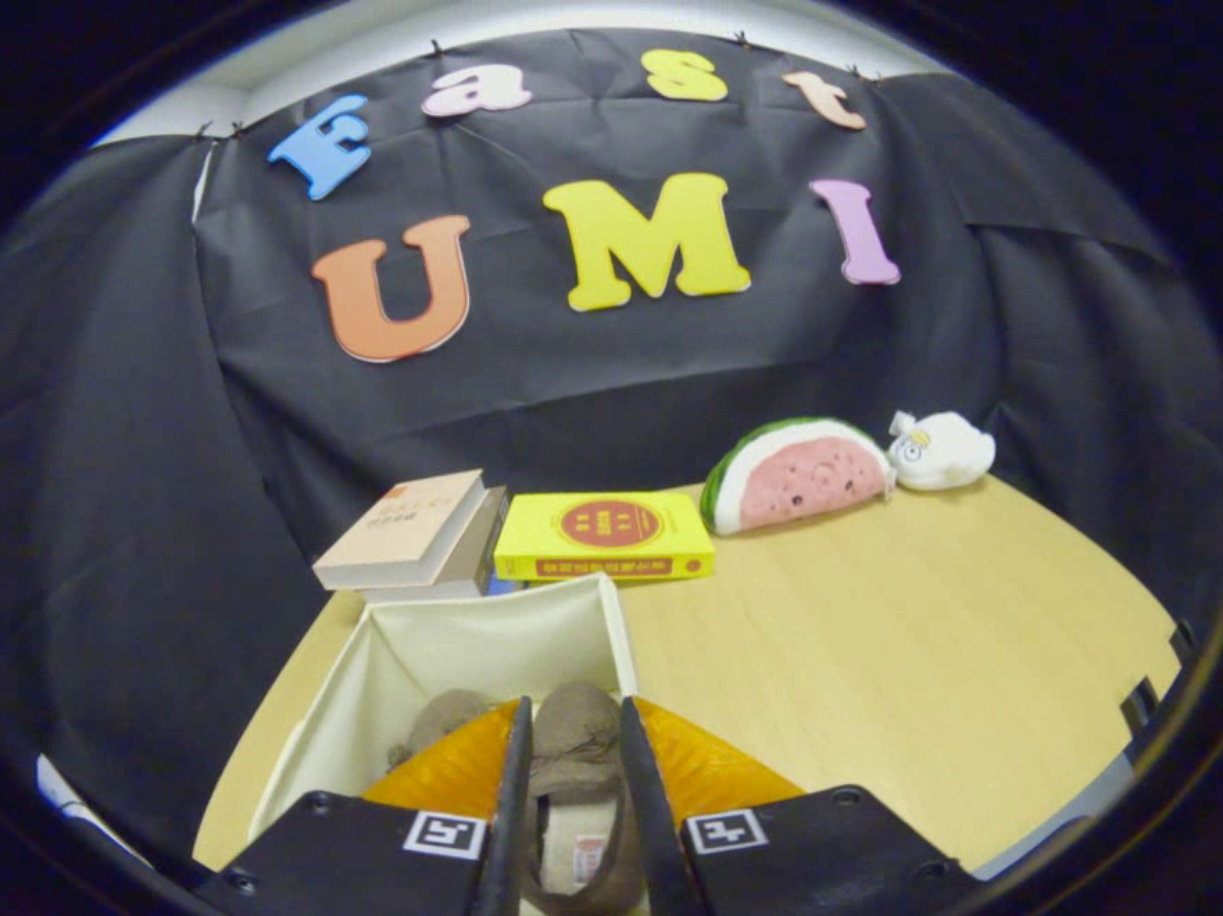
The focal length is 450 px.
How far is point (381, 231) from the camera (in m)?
0.635
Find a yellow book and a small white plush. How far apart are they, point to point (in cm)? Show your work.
Yellow book: pixel (604, 536), depth ~ 53.0 cm
Small white plush: pixel (941, 448), depth ~ 52.1 cm
Gap across the image ~ 54.7 cm
Depth gap = 53.0 - 52.1 = 0.9 cm
Total distance = sqrt(gap across the image**2 + depth gap**2) = sqrt(54.7**2 + 0.9**2) = 54.7 cm
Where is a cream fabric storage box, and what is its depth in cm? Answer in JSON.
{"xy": [462, 647], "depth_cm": 31.0}
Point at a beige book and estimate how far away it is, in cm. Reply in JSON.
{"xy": [407, 535], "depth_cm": 50.5}
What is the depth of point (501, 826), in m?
0.064
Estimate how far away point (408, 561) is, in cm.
44.8
